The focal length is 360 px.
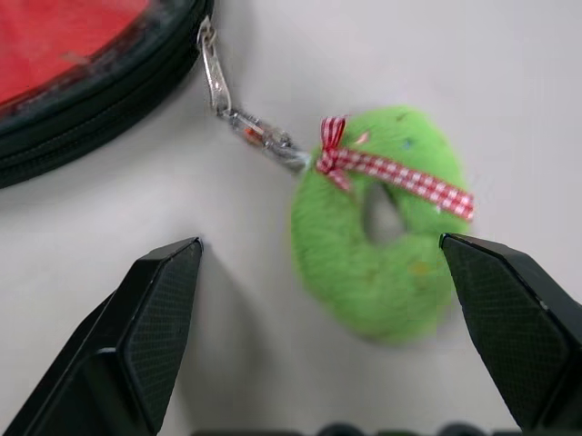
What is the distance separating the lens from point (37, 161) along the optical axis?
9.9cm

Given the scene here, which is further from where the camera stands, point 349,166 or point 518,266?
point 349,166

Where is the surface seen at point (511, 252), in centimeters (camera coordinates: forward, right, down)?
(7.7, 4.9, 0.7)

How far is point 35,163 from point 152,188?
0.104 feet

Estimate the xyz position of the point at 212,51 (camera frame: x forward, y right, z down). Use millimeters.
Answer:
(124, -26, -58)

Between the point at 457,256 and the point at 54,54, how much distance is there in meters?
0.124

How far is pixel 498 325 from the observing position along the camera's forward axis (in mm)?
75

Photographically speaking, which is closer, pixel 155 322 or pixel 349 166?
pixel 155 322

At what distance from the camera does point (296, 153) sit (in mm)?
122

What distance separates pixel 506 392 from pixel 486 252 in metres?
0.029

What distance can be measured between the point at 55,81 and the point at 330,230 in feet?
0.287

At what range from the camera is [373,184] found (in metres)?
0.110

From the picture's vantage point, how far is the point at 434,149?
4.59 inches

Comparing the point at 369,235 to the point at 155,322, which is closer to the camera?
the point at 155,322

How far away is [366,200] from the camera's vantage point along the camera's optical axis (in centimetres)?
10.9

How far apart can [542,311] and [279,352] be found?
0.211 ft

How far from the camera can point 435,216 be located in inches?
4.22

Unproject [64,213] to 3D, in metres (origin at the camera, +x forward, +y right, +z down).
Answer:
(0.102, -0.064, -0.001)

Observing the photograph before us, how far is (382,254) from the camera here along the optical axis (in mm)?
109

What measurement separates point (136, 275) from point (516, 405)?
0.262ft

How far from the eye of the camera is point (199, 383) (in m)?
0.093
